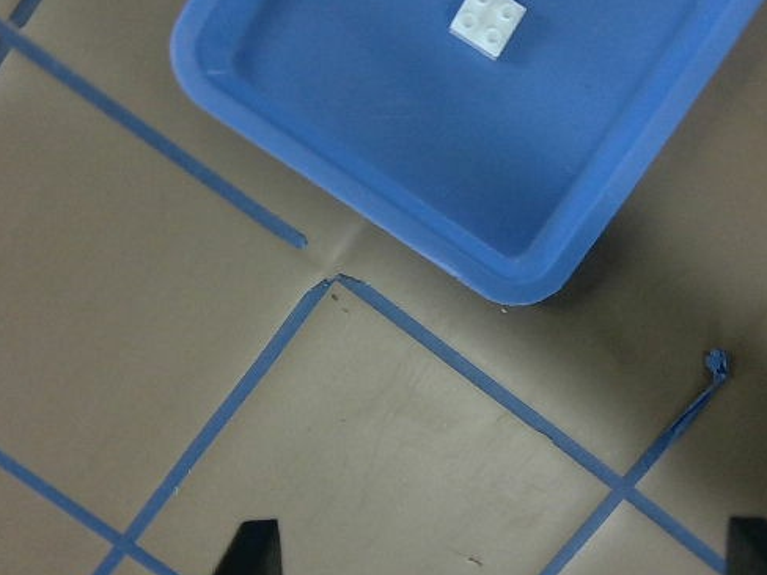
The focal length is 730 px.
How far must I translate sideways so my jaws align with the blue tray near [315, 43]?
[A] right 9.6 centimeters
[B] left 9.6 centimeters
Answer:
B
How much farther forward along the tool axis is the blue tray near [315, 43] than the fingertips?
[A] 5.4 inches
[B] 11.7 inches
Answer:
B
